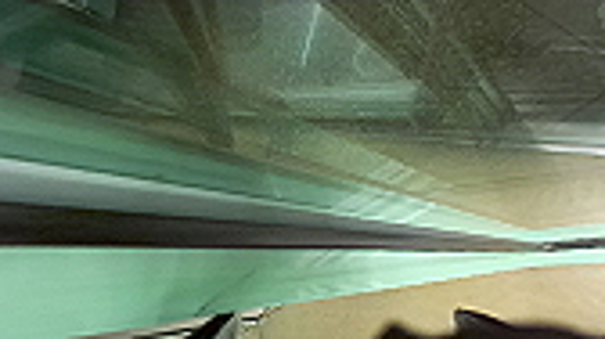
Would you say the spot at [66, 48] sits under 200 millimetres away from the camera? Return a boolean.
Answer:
true
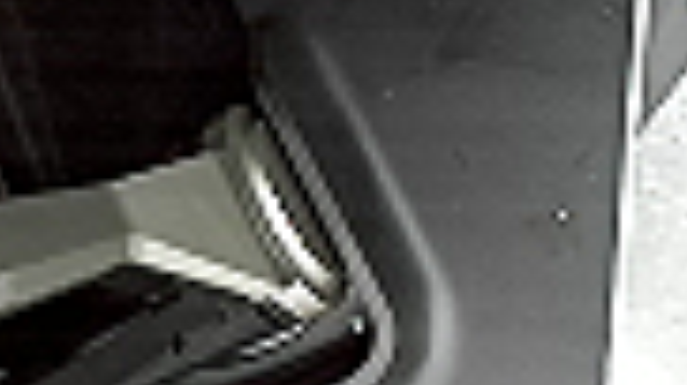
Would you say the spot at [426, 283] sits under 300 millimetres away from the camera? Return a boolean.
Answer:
false
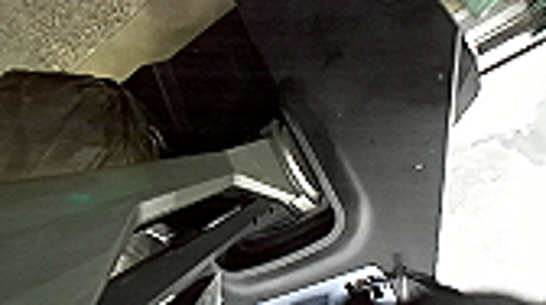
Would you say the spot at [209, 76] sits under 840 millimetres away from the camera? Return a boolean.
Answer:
true
